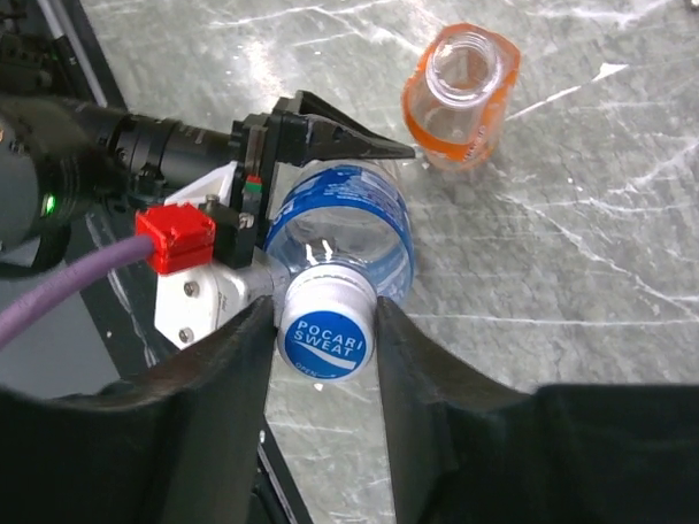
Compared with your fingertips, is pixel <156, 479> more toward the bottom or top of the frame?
Bottom
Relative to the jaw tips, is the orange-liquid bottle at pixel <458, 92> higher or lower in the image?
Higher
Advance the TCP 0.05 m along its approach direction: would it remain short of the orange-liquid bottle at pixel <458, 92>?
Yes
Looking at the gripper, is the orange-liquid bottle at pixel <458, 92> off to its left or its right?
Right
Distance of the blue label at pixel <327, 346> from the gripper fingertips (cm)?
1.7 cm
